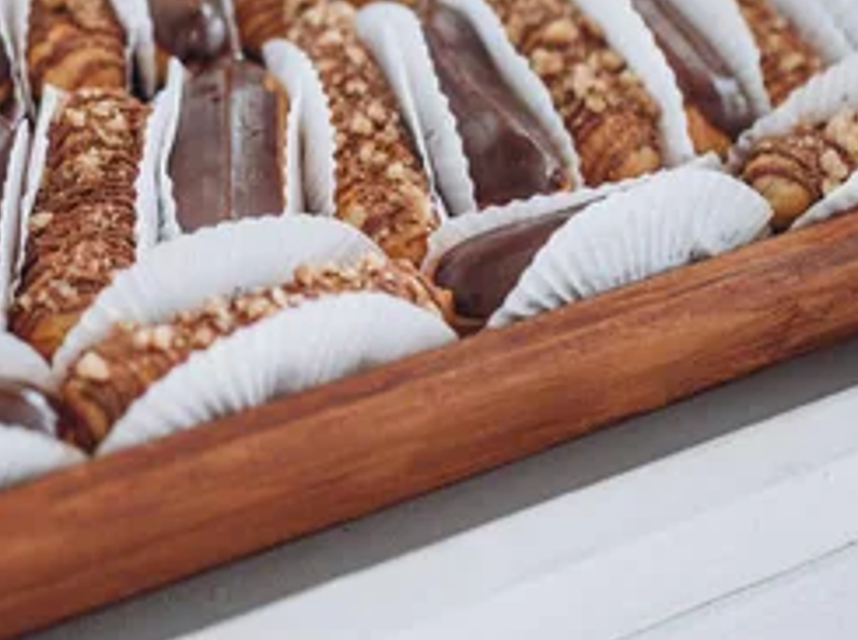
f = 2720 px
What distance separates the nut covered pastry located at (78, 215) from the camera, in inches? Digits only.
29.7
